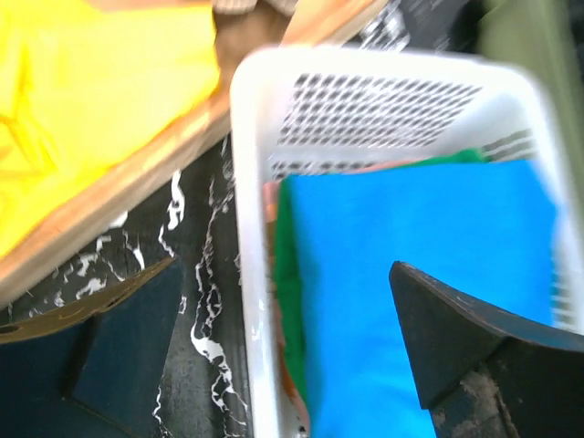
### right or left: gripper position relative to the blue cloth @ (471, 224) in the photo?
left

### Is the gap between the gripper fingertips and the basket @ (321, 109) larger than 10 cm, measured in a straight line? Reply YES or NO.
YES

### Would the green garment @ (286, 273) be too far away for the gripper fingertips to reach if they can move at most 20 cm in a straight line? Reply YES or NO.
NO

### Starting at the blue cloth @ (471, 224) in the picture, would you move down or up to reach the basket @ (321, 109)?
up

